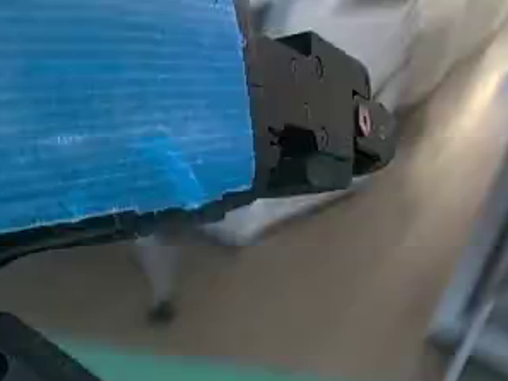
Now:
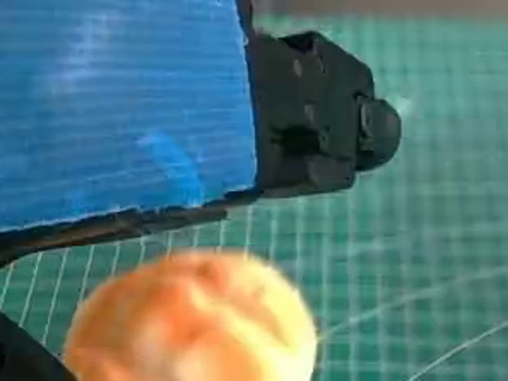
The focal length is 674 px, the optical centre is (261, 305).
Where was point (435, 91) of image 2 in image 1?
out of view
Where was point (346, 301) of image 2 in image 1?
out of view
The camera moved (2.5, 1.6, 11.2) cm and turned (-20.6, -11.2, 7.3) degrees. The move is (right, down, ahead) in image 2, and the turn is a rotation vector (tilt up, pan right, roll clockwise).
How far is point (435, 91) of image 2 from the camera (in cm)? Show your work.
Match in image 1: out of view, so can't triangulate
Depth by eye ≈ 28.6 cm
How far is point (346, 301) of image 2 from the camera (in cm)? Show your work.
Match in image 1: out of view, so can't triangulate
Depth by eye ≈ 23.4 cm
